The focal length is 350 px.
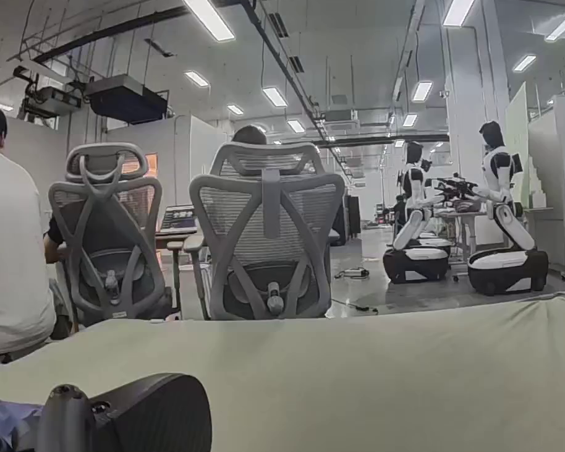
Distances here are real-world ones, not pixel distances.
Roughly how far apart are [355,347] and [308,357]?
4.59 inches

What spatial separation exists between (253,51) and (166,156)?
8.824 ft

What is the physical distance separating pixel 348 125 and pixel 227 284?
23.436ft

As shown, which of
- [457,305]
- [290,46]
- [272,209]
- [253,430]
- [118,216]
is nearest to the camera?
[253,430]

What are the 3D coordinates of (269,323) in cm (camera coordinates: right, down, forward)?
(-4.9, 29.3, 106.9)

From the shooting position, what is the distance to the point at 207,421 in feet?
0.348

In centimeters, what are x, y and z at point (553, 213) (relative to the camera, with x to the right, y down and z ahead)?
(249.4, -10.5, 258.5)

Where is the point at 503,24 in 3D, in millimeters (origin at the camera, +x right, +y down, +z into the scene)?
(3974, -4025, 5096)

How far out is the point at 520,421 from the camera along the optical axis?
0.360 metres

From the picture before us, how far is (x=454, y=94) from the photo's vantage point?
207.15 inches

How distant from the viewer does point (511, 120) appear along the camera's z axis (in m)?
3.319

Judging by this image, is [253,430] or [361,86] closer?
[253,430]

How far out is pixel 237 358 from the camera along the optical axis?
2.647 ft

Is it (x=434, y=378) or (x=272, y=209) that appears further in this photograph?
(x=272, y=209)

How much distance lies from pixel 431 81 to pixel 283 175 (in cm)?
667.6

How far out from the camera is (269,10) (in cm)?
619.4

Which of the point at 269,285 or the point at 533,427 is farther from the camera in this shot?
the point at 269,285

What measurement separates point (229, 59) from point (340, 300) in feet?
19.383

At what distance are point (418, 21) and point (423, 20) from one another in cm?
79.9

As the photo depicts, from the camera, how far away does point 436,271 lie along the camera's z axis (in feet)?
11.180

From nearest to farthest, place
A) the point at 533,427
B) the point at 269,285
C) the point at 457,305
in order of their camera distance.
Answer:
1. the point at 533,427
2. the point at 269,285
3. the point at 457,305

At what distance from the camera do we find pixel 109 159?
1.376 metres

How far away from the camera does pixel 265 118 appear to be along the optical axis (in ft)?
26.993
